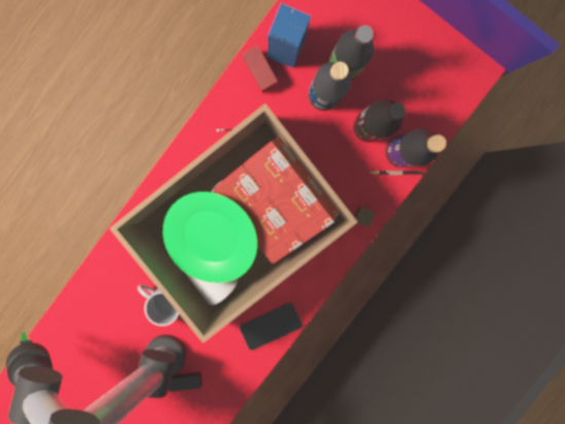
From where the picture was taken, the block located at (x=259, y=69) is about 131 cm away.
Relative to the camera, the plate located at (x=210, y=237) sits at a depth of 123 cm.
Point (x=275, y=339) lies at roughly 140 cm from the camera.
